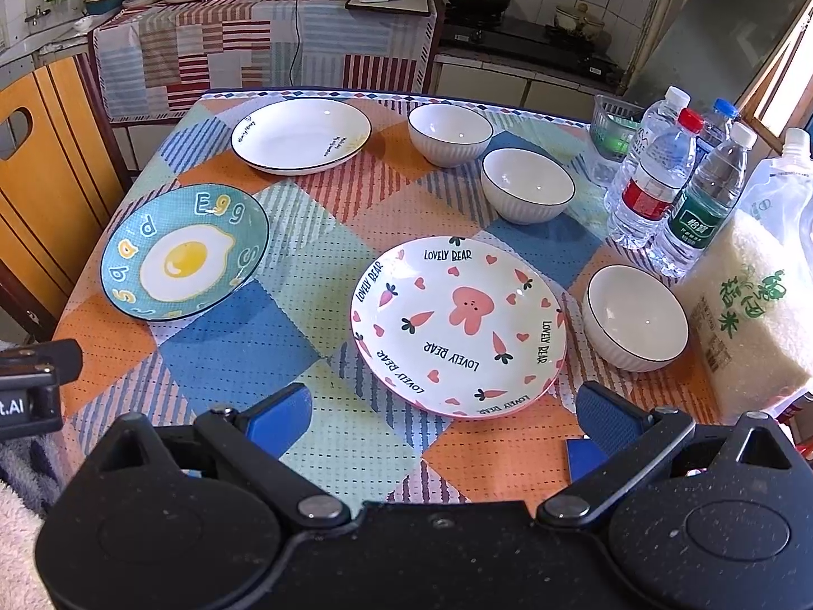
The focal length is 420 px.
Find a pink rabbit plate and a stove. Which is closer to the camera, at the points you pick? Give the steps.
Pink rabbit plate: pixel (458, 325), depth ≈ 41.3 cm
Stove: pixel (526, 38), depth ≈ 134.8 cm
Comparison: 41.3 < 134.8
Closer to the camera: pink rabbit plate
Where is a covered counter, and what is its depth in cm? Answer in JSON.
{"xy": [262, 44], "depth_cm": 119.6}
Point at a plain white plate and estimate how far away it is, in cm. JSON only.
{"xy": [300, 135], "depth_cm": 59.2}
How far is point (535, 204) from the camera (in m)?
0.474
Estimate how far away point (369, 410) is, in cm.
35.0
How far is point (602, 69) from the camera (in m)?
1.406
